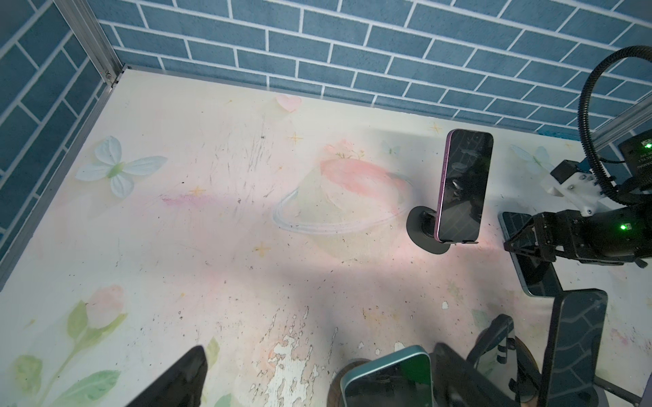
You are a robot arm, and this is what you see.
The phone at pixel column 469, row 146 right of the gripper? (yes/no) yes
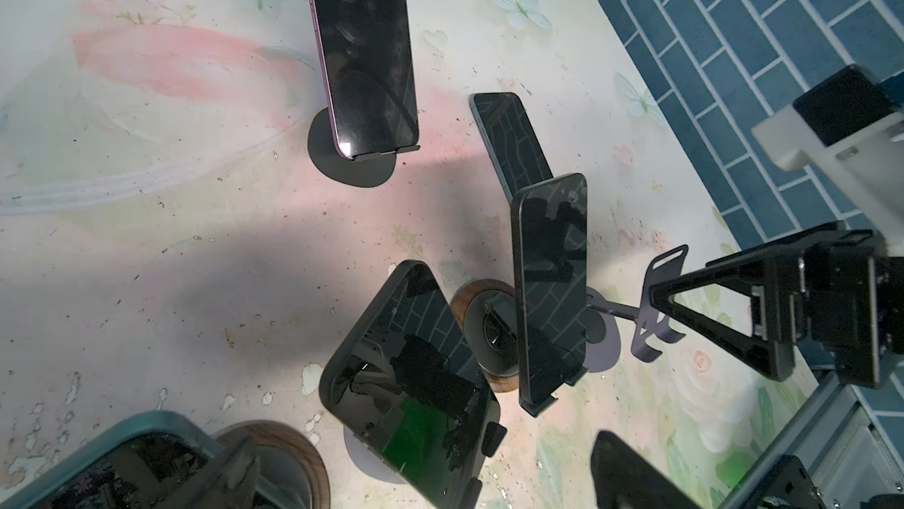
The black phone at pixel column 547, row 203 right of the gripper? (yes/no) yes
